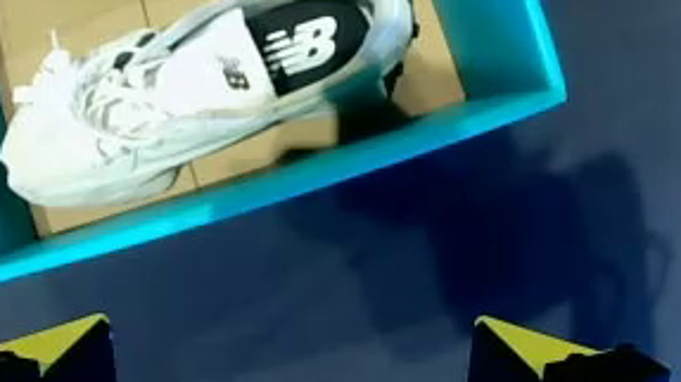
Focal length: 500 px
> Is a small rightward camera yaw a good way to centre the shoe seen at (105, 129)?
no
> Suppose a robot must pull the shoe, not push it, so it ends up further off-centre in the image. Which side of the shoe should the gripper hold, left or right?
left
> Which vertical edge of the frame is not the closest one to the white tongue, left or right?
right
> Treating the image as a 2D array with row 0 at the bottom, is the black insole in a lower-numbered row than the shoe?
no
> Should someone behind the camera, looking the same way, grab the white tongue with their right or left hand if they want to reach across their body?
right
